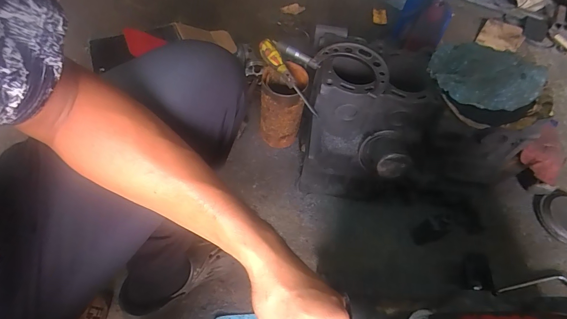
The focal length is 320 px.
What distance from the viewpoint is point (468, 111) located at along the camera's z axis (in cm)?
53.0

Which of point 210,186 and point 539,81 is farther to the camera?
point 539,81

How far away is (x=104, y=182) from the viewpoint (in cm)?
28.8

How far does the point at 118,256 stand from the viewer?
1.232 feet

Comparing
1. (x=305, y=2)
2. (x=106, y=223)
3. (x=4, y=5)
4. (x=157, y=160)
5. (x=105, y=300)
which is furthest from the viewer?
(x=305, y=2)

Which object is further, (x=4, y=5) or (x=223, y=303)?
(x=223, y=303)

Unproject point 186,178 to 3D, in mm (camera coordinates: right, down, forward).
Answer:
(-86, 17, 282)

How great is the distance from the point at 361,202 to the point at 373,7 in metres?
0.724

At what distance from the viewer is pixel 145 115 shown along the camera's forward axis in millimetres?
291

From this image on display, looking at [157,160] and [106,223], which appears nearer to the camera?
[157,160]

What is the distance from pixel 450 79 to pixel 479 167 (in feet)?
0.781

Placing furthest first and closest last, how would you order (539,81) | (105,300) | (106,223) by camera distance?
1. (105,300)
2. (539,81)
3. (106,223)

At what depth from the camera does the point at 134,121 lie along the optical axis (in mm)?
279

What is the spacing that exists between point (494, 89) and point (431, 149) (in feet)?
0.467

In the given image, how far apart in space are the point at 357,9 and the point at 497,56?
0.640m

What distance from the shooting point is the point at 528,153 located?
617mm

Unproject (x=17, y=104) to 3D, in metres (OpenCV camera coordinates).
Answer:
(-0.183, -0.038, 0.218)

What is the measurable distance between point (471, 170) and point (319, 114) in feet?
1.187

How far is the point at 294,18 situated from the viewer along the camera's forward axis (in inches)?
41.57

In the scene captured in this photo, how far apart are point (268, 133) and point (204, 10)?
57.4cm

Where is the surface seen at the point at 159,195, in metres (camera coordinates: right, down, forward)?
(-0.110, 0.032, 0.281)

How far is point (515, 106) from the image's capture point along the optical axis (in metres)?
0.516

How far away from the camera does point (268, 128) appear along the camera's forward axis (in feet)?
2.434
